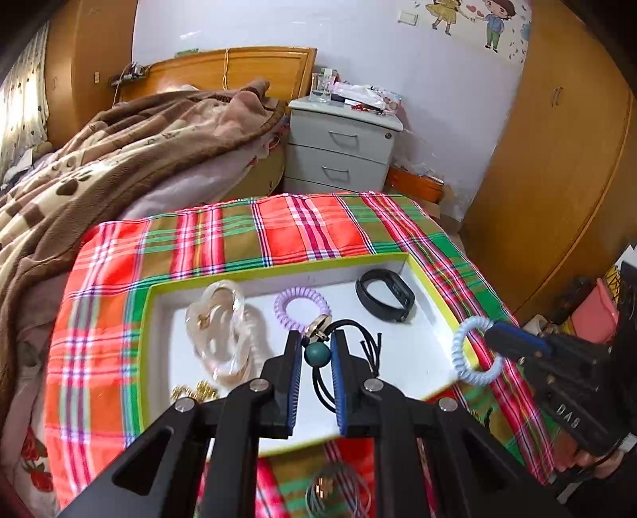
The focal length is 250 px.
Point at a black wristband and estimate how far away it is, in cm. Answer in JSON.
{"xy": [383, 312], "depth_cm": 23.2}
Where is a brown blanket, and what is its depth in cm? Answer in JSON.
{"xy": [135, 144], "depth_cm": 59.7}
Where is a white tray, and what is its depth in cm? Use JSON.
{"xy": [417, 346], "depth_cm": 22.4}
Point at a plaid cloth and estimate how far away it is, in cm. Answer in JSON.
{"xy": [219, 249], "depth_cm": 26.6}
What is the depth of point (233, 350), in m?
0.20
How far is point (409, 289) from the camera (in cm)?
24.9
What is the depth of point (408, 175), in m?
1.01
